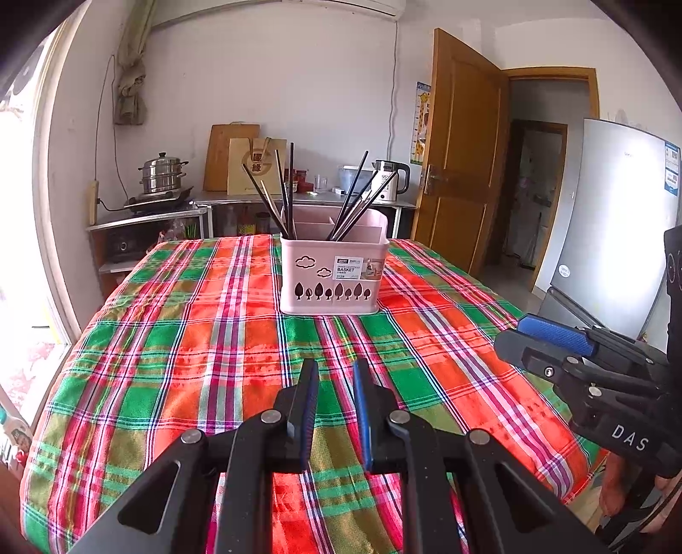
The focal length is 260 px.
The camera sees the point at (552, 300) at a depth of 0.822 metres.
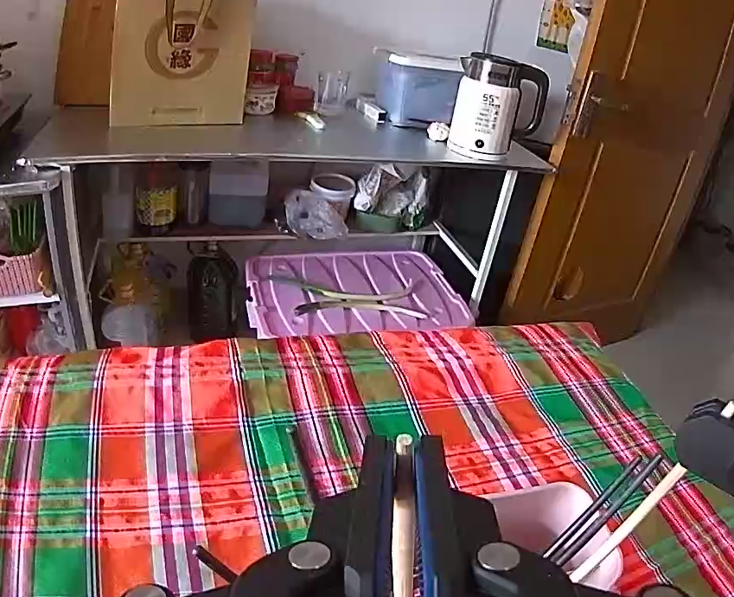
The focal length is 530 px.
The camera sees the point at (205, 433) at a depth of 0.436 metres.
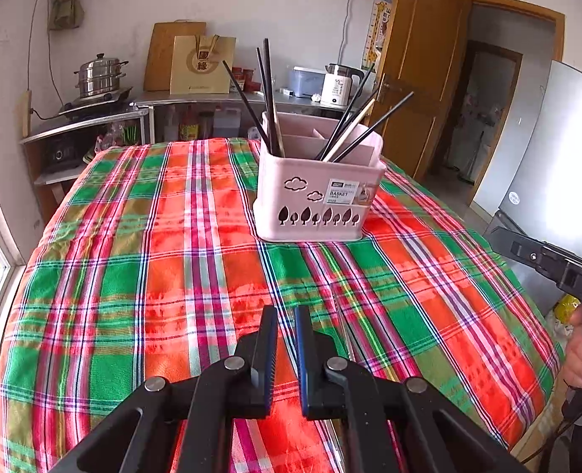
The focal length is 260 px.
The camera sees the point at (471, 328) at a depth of 0.248 metres.
